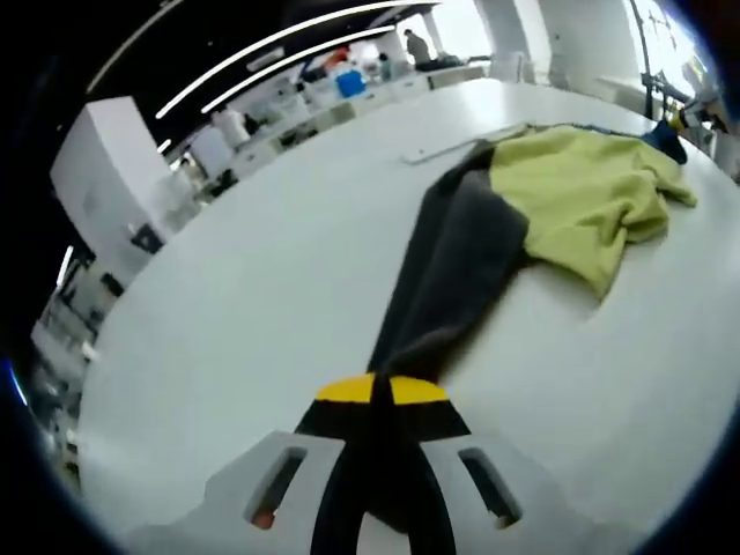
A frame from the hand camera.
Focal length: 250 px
The estimated depth of the point at (x=217, y=274) from the camera is 31.6 centimeters.
The camera's distance to the point at (x=318, y=111) is greater than its distance to the point at (x=267, y=371) by 155.6 centimeters.
The distance between the lens and the point at (x=407, y=211) is 24.8 centimeters.
Between the point at (x=309, y=341) and the point at (x=415, y=112), the one more in the foreground is the point at (x=309, y=341).
The depth of the point at (x=313, y=474) is 4.6 centimeters.
The Euclidean distance from the point at (x=407, y=211) to the point at (x=217, y=274) measures 29.0 centimeters.
